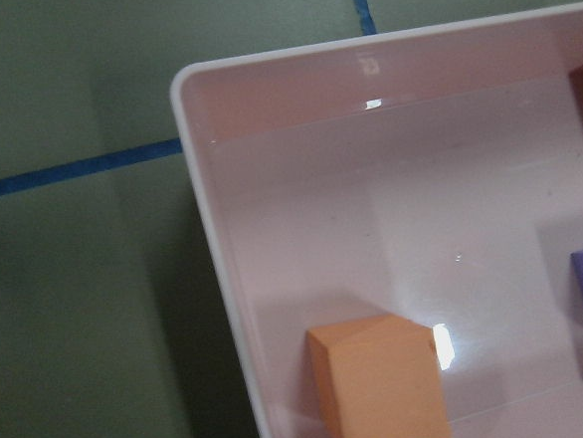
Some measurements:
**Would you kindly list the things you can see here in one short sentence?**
I can see a pale pink bin, an orange block, part of a purple object, part of a dark red object, and blue lines on a dark greenish surface.

**Camera distance of the surface at [446, 322]? Report lengths in centimetres. A rough figure will do. Just the number.**
32

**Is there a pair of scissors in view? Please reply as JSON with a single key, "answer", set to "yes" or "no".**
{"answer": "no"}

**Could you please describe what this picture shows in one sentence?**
A pale pink bin holding an orange block sits on a dark greenish surface marked with blue lines, with parts of a purple object and a dark red object visible at the right edge.

**Tell me the distance from the viewpoint to the surface at [450, 139]. Report lengths in centimetres. A rough figure will do. Just the number.**
33

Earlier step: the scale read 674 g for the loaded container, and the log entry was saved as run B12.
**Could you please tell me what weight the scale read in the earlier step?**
674 g

**Would you say the orange block at [383, 390] sits under 40 centimetres away from the camera? Yes or no?**
yes

